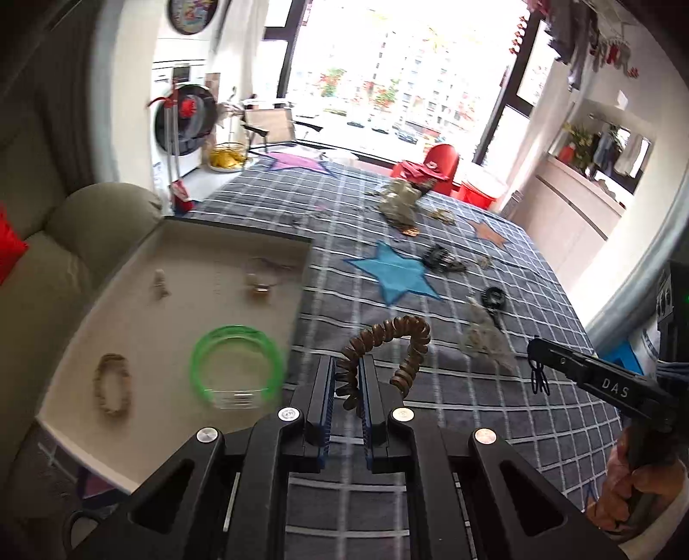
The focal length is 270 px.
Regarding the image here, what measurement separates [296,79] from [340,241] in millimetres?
2152

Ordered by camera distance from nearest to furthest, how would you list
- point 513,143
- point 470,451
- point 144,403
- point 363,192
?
1. point 470,451
2. point 144,403
3. point 363,192
4. point 513,143

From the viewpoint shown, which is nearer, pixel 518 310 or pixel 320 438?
pixel 320 438

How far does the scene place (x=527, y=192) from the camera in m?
1.778

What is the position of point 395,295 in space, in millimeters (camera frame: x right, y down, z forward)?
(59, 1, 322)

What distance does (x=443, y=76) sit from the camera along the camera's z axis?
4.908ft

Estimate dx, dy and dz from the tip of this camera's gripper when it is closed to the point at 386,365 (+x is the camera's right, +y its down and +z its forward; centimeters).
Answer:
(3.8, 3.3, 11.9)

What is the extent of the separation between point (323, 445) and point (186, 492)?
0.144 feet

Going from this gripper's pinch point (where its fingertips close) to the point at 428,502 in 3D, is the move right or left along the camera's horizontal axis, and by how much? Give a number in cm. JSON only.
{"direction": "right", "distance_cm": 1.9}

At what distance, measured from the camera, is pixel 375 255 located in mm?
372

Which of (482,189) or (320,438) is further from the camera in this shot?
(482,189)

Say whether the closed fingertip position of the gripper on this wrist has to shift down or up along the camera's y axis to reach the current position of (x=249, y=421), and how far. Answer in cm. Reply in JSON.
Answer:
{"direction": "down", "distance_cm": 6.3}

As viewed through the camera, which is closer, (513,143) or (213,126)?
(213,126)

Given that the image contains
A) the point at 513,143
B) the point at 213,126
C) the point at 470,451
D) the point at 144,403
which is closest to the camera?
the point at 470,451

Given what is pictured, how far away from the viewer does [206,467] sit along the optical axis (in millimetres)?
52

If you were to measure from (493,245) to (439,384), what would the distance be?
40.2 centimetres

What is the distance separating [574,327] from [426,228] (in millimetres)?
369

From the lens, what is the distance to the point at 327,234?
1.246 feet

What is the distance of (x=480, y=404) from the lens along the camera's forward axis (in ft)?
0.772

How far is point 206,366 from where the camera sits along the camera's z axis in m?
0.199

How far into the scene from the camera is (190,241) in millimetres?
292

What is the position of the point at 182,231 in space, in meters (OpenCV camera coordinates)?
(-0.212, -0.082, 0.288)

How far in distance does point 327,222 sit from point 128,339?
0.323m

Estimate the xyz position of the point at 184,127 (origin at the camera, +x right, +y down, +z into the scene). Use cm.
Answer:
(-107.3, -110.6, 125.7)

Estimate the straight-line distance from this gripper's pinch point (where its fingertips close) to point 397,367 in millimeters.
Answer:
133

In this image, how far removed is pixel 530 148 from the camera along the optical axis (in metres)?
1.567

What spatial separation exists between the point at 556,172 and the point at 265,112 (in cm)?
217.1
